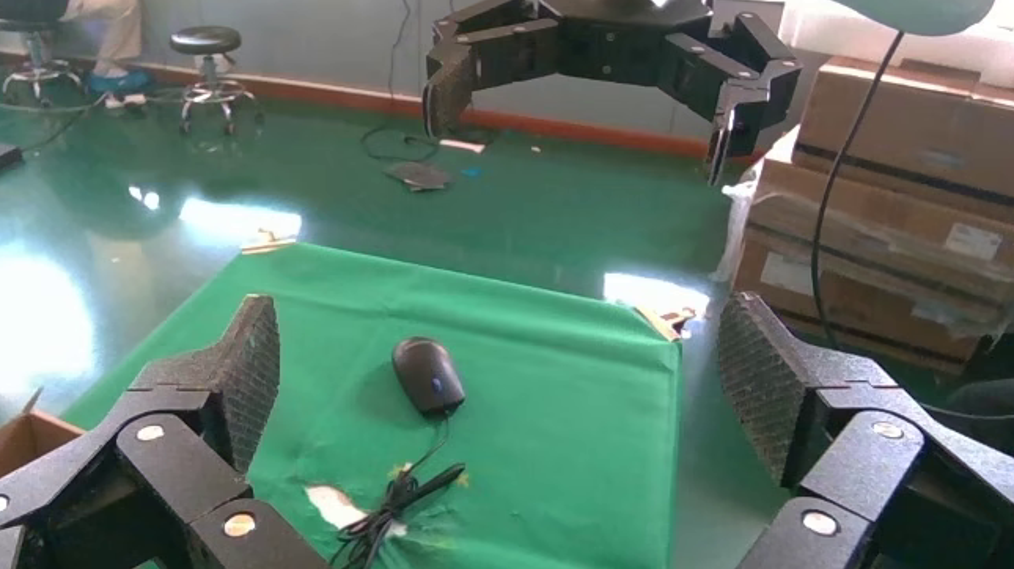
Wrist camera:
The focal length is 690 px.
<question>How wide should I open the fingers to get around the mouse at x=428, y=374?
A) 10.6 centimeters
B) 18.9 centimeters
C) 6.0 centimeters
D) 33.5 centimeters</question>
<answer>C</answer>
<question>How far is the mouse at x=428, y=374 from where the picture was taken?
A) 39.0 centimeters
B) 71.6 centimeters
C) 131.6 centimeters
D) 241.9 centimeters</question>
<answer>B</answer>
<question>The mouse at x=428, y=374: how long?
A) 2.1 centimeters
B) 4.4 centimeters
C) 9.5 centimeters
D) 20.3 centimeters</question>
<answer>C</answer>
